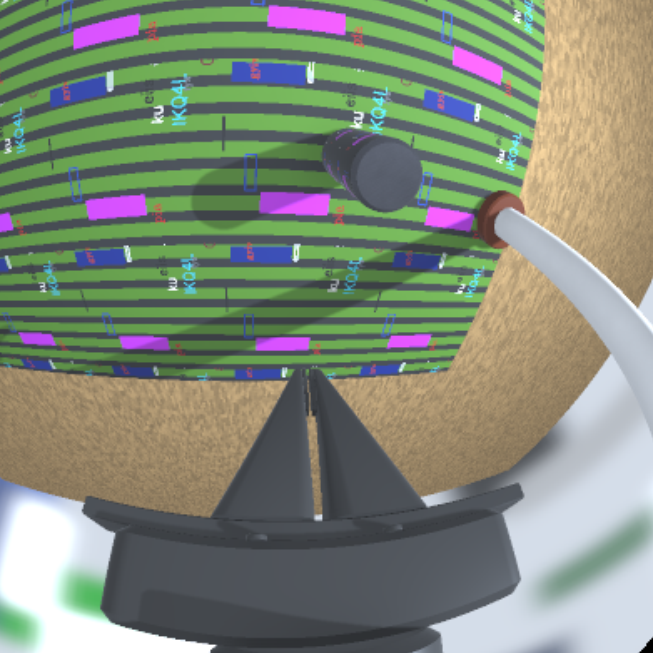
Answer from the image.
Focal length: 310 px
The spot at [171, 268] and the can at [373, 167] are eleven inches apart.
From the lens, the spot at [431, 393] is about ninety-three inches away.
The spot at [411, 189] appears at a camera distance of ten inches.
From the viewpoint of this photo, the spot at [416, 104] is twelve inches away.
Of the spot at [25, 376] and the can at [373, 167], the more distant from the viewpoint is the spot at [25, 376].
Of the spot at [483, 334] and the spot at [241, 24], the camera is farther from the spot at [483, 334].
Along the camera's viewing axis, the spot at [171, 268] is fourteen inches out.
